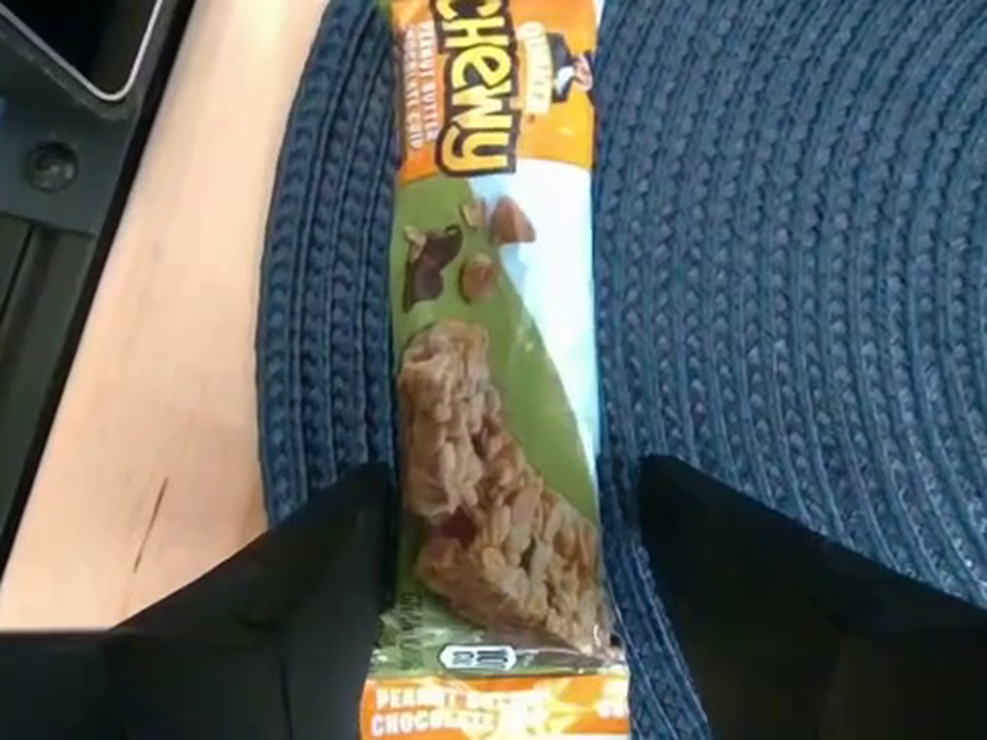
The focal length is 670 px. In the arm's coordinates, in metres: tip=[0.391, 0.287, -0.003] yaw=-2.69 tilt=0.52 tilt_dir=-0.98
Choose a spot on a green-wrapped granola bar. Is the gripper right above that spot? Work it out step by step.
Green-wrapped granola bar: pixel (496, 412)
Where the gripper would land: (520, 483)
Error right in the image ~ -0.003 m
Error up in the image ~ 0.010 m
Image right, in the arm's axes = (cos(yaw), sin(yaw)) = (cos(-2.69), sin(-2.69)) = (-0.900, -0.436)
Image up, in the arm's axes = (-sin(yaw), cos(yaw)) = (0.436, -0.900)
Move = error right * image right + error up * image up = -0.003 * (-0.900, -0.436) + 0.010 * (0.436, -0.900) = (0.007, -0.008) m
Target = tip + move = (0.391, 0.287) + (0.007, -0.008) = (0.398, 0.279) m
Length of the move = sqrt(0.007**2 + (-0.008)**2) = 0.011 m
Lined up (within 0.02 m)? 0.011 < 0.02, so yes
